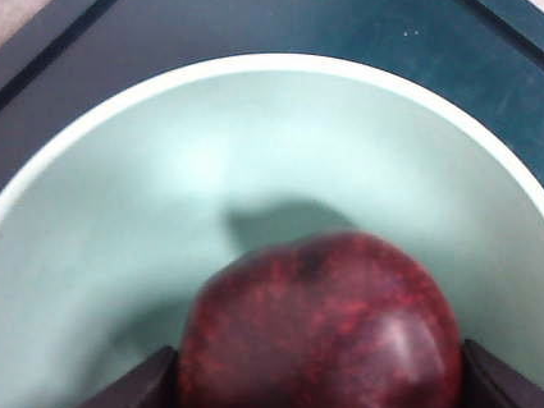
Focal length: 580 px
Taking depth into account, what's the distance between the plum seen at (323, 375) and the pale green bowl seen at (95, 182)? Approx. 0.070m.
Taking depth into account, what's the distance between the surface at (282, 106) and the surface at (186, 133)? Approx. 0.023m.
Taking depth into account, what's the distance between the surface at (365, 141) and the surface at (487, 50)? Approx. 0.075m.
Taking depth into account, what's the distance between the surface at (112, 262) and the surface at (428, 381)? Approx. 0.086m.
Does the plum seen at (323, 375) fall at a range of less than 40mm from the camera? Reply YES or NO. NO.
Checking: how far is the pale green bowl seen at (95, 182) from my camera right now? Approx. 0.133m.
